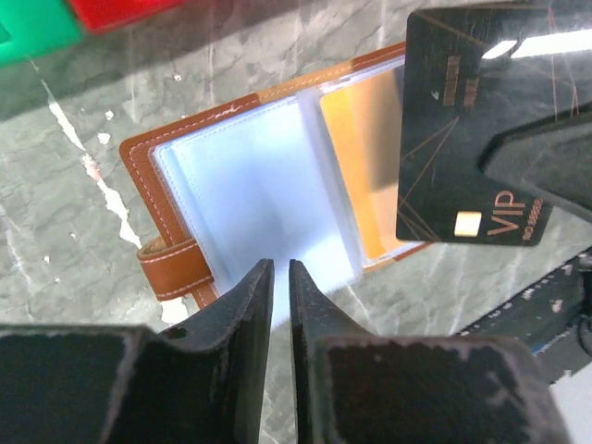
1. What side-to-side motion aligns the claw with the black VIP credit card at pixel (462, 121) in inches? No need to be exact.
right by 2 inches
